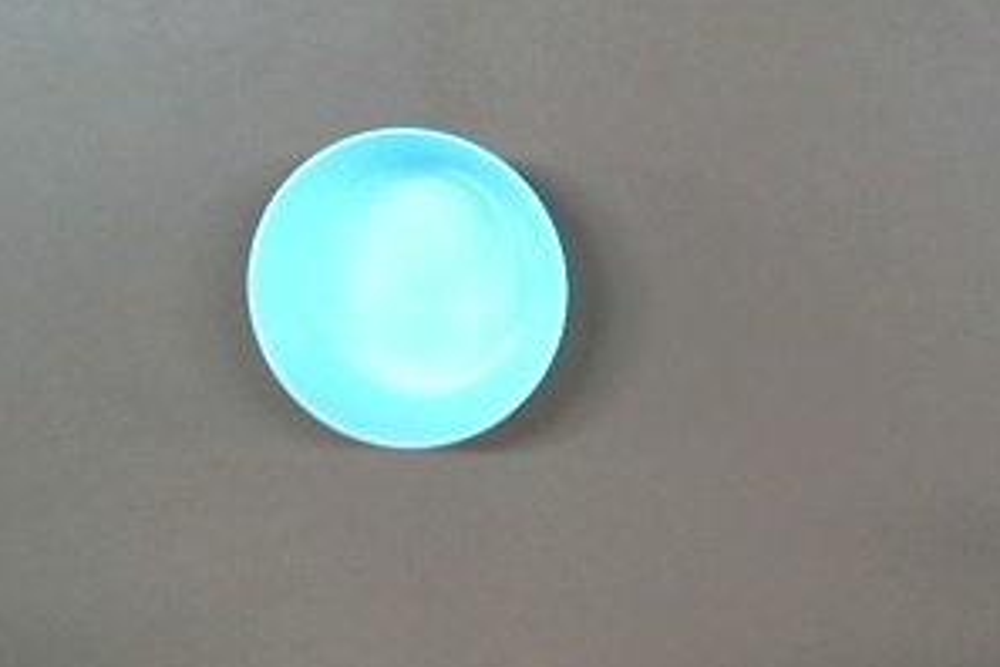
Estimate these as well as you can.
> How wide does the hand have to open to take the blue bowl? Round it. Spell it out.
twelve centimetres
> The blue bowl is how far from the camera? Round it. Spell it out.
fifty-two centimetres
